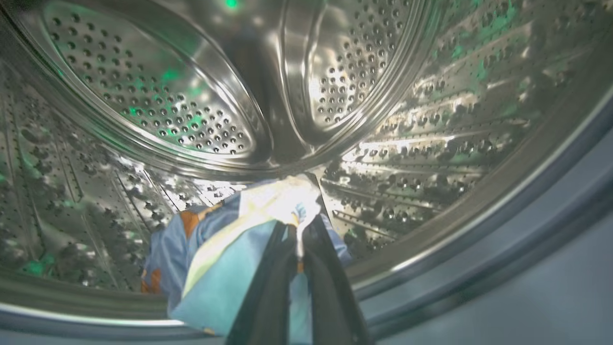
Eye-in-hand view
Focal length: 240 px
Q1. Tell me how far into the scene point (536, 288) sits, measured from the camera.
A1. 9.3 centimeters.

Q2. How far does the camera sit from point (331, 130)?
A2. 38.2 centimeters.

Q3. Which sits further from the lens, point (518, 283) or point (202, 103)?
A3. Point (202, 103).

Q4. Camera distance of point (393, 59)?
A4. 31.3 centimeters.

